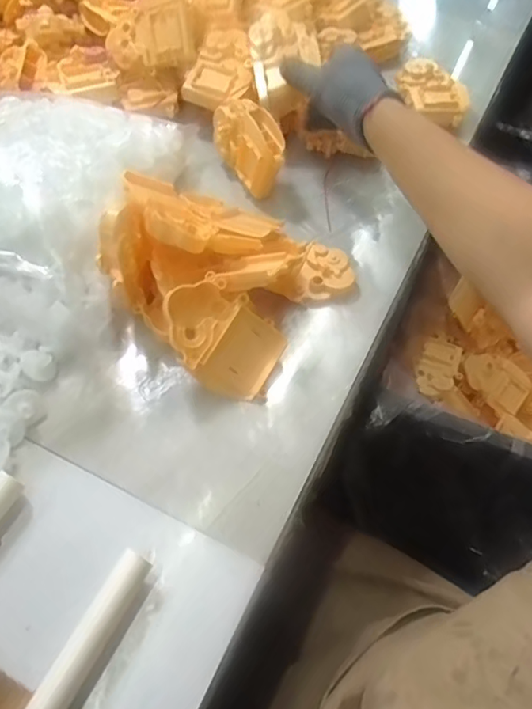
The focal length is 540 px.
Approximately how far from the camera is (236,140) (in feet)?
1.734

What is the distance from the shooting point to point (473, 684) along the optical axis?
239 mm

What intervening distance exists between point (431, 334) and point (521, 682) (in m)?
0.553

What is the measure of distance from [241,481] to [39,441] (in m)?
0.154

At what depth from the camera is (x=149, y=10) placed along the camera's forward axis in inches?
22.36

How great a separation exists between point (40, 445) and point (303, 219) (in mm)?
323

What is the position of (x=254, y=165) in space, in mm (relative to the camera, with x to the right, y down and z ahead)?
(-11, -186, 529)

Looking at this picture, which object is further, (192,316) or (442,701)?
(192,316)

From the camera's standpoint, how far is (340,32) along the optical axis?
0.665m

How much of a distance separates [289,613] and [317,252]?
33.5cm

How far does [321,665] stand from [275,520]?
0.560 ft

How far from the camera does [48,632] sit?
13.07 inches

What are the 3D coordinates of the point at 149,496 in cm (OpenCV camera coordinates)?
(-8.3, 10.1, 38.1)

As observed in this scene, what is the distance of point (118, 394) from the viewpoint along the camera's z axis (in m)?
0.422

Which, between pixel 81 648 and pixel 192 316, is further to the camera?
pixel 192 316

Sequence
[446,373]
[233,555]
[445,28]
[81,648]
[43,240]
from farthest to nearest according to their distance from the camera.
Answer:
[445,28] > [446,373] > [43,240] > [233,555] > [81,648]

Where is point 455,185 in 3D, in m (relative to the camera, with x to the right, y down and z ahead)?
(0.139, -0.124, 0.394)

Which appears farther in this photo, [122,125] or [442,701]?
[122,125]

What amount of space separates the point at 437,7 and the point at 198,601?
3.710 ft

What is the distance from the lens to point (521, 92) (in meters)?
1.062

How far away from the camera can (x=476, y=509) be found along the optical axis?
1.818ft

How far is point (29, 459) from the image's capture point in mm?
391

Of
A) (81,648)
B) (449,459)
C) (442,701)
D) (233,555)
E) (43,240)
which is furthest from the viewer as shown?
(449,459)
